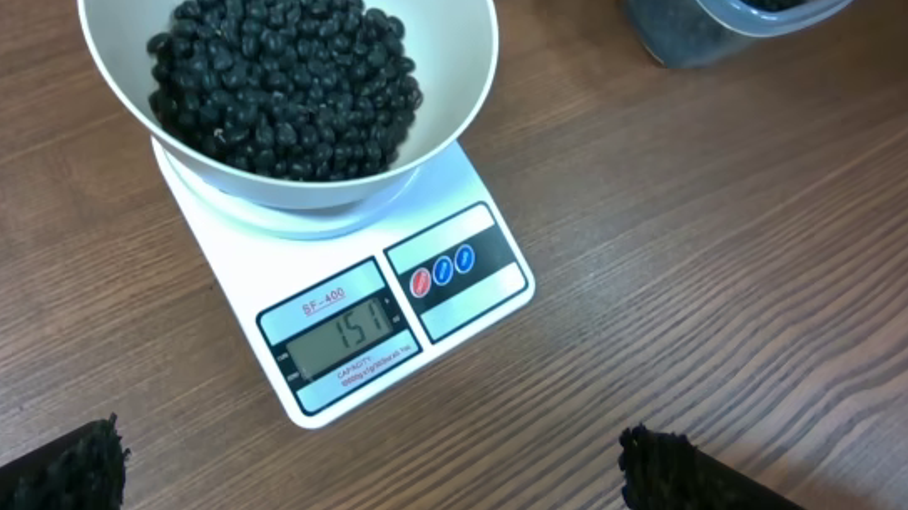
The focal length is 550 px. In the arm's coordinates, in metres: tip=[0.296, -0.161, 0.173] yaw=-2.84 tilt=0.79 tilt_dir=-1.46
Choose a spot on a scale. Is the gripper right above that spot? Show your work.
Scale: at (474, 305)
Where the gripper would land: (313, 443)
Offset right in the picture ≈ 0.081 m
Offset up in the picture ≈ 0.071 m
Picture right, in the arm's axes = (cos(yaw), sin(yaw)) = (cos(-2.84), sin(-2.84)) = (-0.955, -0.297)
Picture up, in the arm's axes = (-sin(yaw), cos(yaw)) = (0.297, -0.955)
Move = offset right × picture right + offset up × picture up = 0.081 × (-0.955, -0.297) + 0.071 × (0.297, -0.955) = (-0.056, -0.092) m
New position = tip + move = (0.296, -0.161) + (-0.056, -0.092) = (0.240, -0.253) m
Length of the move = √((-0.056)² + (-0.092)²) = 0.108 m
Lined up (within 0.02 m)? 0.108 ≥ 0.02, so no
